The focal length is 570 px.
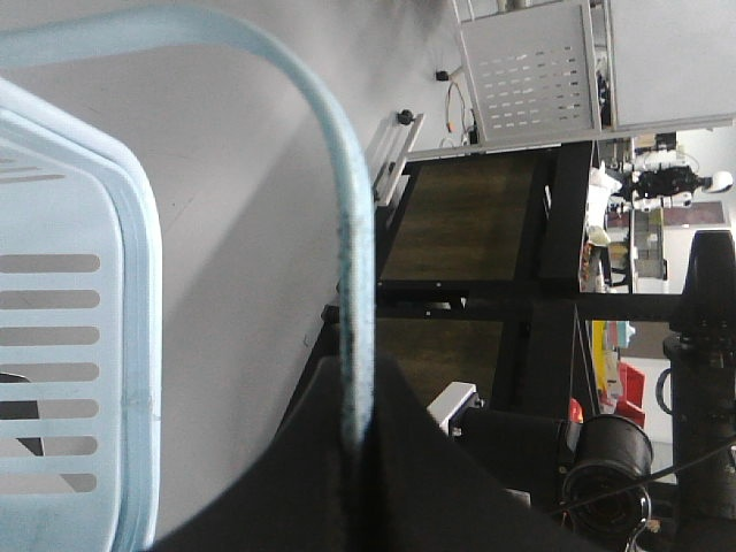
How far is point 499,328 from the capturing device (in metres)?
1.64

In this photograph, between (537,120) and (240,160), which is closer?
(240,160)

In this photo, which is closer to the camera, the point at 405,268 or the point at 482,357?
the point at 482,357

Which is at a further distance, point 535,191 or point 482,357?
point 535,191

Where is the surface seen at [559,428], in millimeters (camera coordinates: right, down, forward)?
(140, 120, 390)

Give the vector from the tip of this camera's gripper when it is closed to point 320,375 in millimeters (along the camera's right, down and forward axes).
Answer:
(-6, -7, -15)

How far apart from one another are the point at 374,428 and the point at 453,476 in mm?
21

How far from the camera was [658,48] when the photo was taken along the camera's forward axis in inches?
65.00

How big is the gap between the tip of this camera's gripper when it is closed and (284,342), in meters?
1.54

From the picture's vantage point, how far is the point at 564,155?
202.9 centimetres

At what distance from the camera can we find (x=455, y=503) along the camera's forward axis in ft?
0.22

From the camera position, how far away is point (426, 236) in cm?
206.9

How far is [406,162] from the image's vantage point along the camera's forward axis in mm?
2444

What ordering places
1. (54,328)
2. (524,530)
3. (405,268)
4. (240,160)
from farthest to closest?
(405,268)
(240,160)
(54,328)
(524,530)

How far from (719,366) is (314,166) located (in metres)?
1.48

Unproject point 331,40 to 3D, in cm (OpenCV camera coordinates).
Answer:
(-7.4, -70.6, 190.9)

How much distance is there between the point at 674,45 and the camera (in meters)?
1.63

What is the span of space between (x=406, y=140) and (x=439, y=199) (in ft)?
1.23

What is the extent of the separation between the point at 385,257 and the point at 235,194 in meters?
0.80

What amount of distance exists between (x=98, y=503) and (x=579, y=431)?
1.070 feet

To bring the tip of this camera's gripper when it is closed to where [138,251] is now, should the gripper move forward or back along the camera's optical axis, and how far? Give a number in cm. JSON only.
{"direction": "forward", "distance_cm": 15.2}

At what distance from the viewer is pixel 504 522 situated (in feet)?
0.20

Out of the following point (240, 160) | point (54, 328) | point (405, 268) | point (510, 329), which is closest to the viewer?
point (54, 328)

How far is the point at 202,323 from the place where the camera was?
4.361 feet

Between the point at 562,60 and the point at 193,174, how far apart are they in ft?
4.19

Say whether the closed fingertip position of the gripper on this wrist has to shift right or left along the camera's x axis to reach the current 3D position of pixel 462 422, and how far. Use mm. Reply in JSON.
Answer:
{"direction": "right", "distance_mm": 74}

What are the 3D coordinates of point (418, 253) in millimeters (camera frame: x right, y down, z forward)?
(227, 5, 2018)
